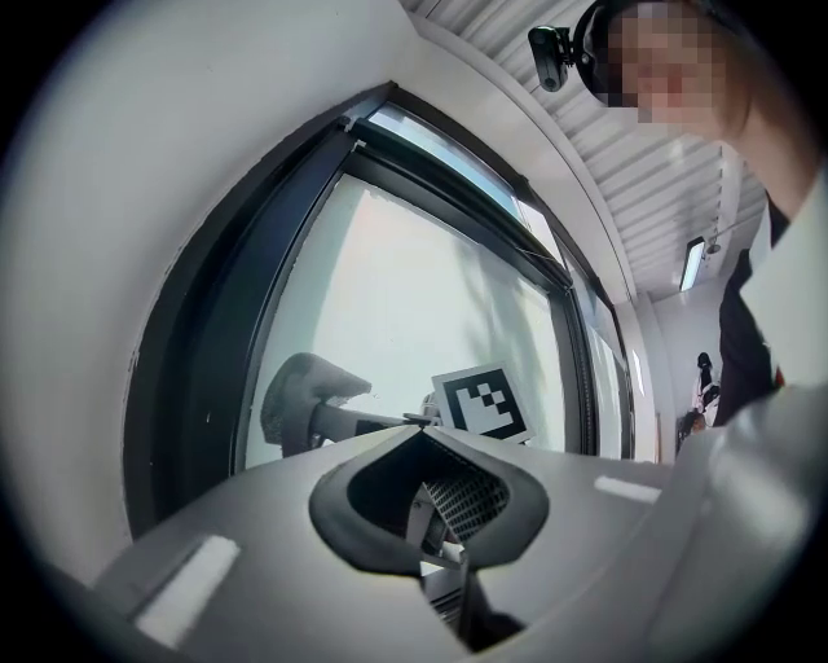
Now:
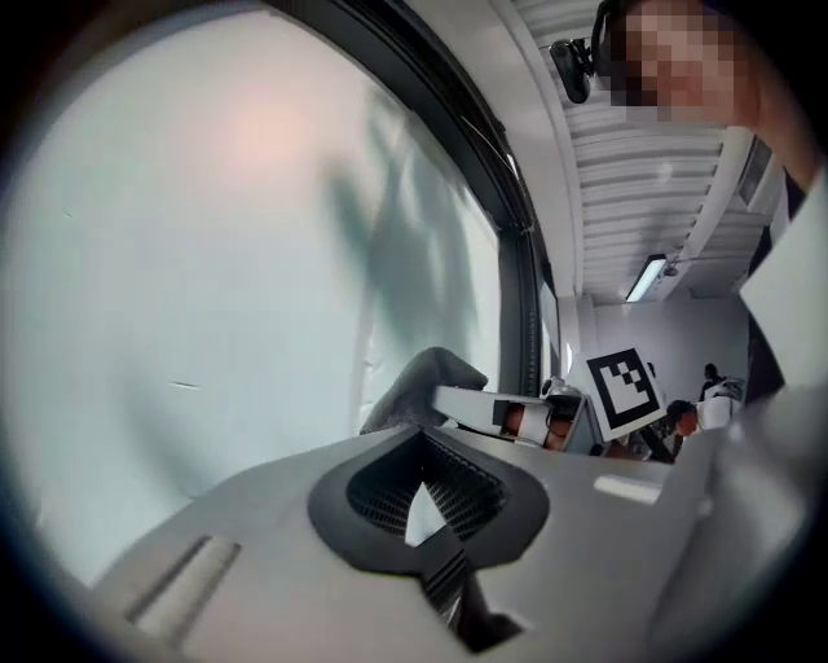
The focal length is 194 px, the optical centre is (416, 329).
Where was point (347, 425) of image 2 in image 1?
hidden
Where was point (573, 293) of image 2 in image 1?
[628, 297]
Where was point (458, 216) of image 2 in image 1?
[521, 309]
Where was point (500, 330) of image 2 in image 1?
[560, 374]
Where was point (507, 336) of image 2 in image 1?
[567, 377]
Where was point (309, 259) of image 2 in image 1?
hidden
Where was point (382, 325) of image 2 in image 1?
hidden
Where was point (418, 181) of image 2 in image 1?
[498, 305]
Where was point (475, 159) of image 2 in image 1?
[523, 260]
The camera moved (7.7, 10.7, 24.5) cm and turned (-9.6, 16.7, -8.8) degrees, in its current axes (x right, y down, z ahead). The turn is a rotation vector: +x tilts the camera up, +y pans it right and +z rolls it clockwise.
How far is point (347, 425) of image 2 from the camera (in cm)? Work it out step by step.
Match in image 1: hidden, so can't triangulate
Depth by eye ≈ 16.0 cm
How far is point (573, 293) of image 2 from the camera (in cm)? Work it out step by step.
Match in image 1: (628, 297)
Lens distortion: too large to triangulate
Depth by eye ≈ 248.5 cm
